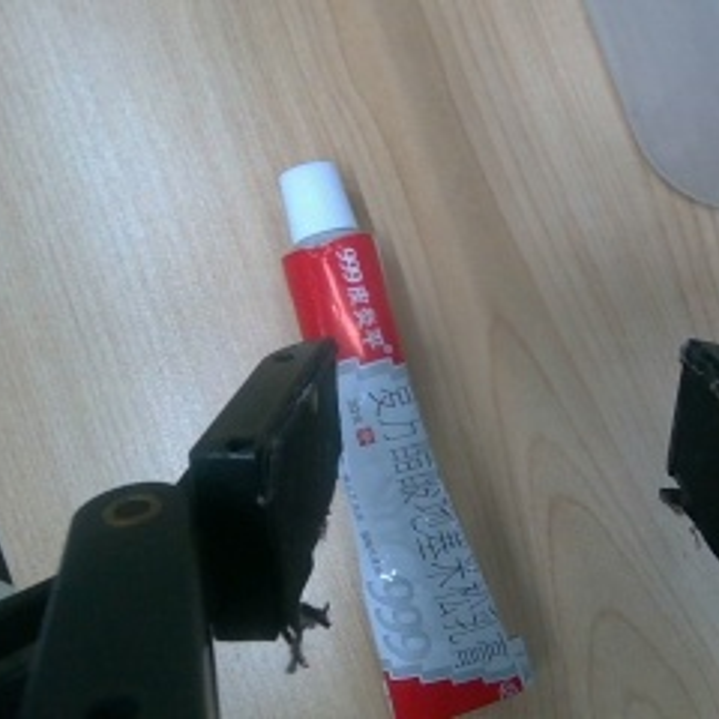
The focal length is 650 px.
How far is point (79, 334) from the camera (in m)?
0.153
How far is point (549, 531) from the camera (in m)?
0.158
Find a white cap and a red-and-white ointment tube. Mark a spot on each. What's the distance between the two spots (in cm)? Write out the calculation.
White cap: pixel (319, 205), depth ≈ 14.1 cm
Red-and-white ointment tube: pixel (453, 663), depth ≈ 14.3 cm
Difference in the image plane ≈ 10.5 cm
Depth difference = 14.3 - 14.1 = 0.2 cm
Total distance = sqrt(difference in the image plane^2 + depth difference^2) = sqrt(10.5^2 + 0.2^2) = 10.5 cm
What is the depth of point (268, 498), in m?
0.071
